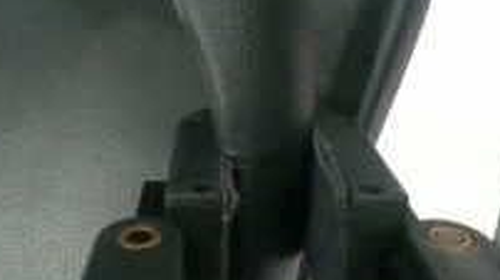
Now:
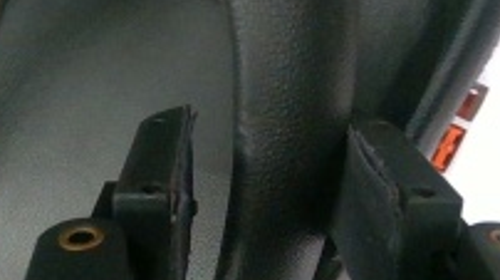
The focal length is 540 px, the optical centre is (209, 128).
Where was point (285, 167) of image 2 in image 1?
moved
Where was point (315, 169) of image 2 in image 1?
moved
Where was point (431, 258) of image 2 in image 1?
on the gripper
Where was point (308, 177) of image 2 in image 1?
moved
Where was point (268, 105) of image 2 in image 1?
moved
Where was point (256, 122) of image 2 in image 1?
moved
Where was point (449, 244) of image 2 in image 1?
on the gripper
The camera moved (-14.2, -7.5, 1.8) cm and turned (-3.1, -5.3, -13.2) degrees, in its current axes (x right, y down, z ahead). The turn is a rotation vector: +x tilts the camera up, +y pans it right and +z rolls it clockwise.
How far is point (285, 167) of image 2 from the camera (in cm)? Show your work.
In image 1: it moved, so can't triangulate
Estimated depth ~ 9.1 cm
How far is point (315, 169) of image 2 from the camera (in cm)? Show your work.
In image 1: it moved, so can't triangulate
Estimated depth ~ 9.2 cm
